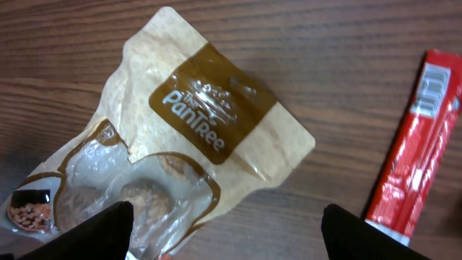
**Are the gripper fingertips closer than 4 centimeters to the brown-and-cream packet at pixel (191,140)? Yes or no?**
No.

